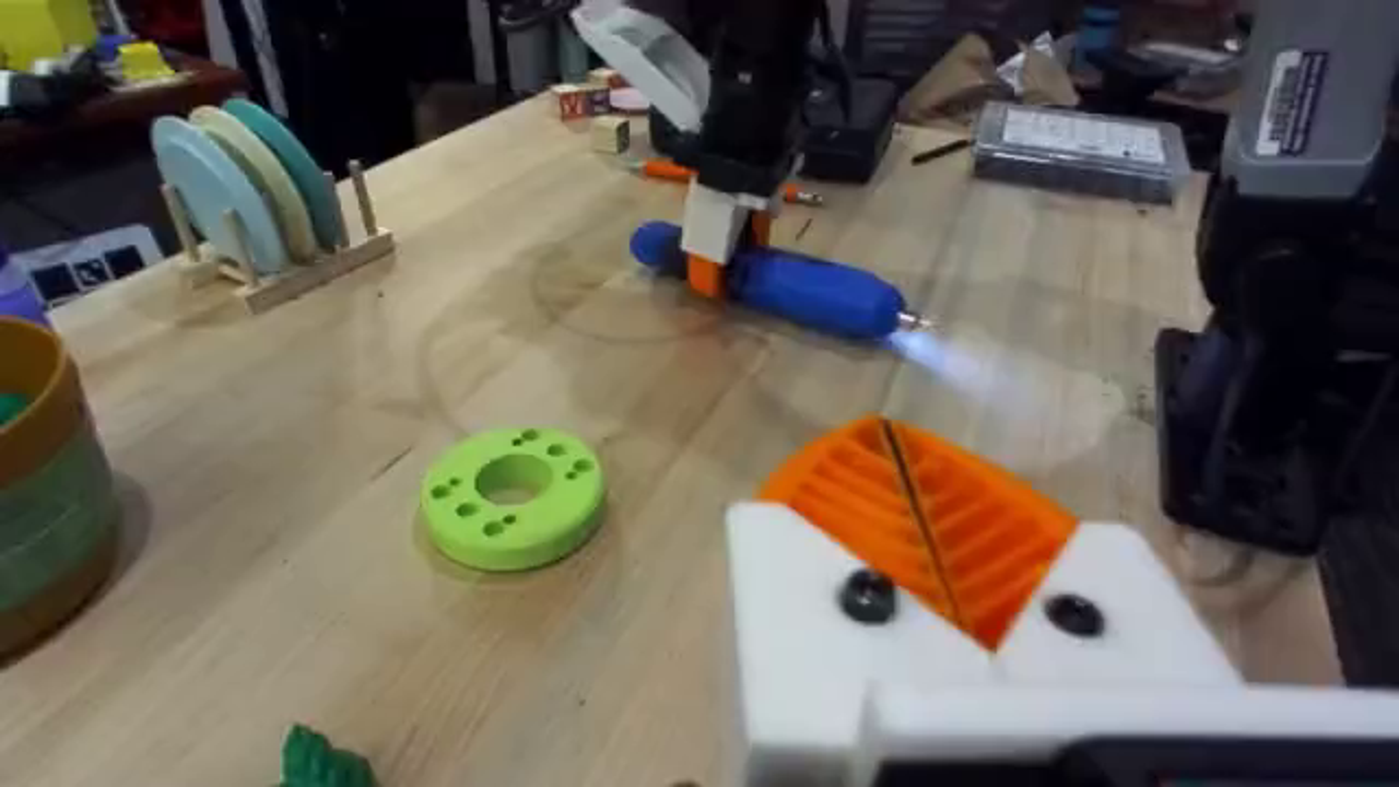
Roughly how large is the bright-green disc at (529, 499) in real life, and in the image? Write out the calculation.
Physical span ≈ 8.5 cm
Edges: (422, 499), (602, 499)
Span in pixels = 602 - 422 = 180 px
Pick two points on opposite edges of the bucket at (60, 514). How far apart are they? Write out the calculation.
Physical span ≈ 12.0 cm
Edges: (59, 342), (59, 626)
Span in pixels = 626 - 342 = 284 px
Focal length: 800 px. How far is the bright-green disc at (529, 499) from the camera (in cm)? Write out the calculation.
Distance = focal length * physical span / span in pixels = 800 * 8.5 / 180 = 37.8 cm
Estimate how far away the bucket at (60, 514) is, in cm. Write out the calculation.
Distance = focal length * physical span / span in pixels = 800 * 12.0 / 284 = 33.8 cm
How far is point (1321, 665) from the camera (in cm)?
34.0
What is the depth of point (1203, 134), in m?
1.218
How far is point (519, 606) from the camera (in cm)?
35.3
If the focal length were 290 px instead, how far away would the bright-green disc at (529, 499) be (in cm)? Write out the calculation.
Distance = focal length * physical span / span in pixels = 290 * 8.5 / 180 = 13.7 cm
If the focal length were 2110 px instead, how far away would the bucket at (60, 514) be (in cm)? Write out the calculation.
Distance = focal length * physical span / span in pixels = 2110 * 12.0 / 284 = 89.2 cm
